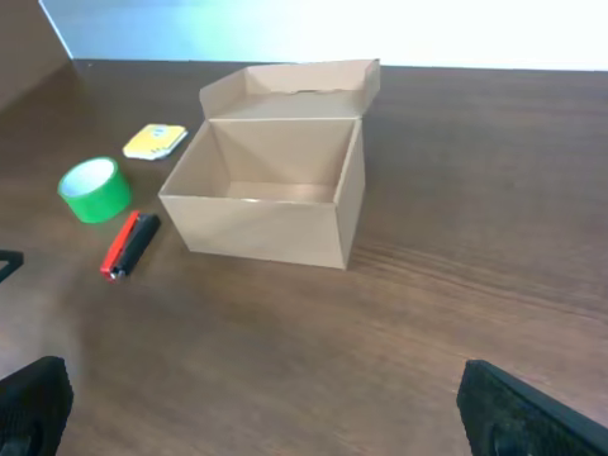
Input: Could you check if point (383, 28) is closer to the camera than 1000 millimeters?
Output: Yes
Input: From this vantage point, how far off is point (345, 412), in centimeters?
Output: Close to 35.0 centimeters.
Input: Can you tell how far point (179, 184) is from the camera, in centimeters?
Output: Close to 46.0 centimeters.
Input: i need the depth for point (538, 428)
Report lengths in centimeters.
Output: Depth: 7.2 centimeters.
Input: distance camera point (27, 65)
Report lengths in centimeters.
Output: I'd say 92.9 centimeters.
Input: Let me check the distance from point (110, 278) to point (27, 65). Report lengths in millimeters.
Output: That's roughly 768 millimeters.
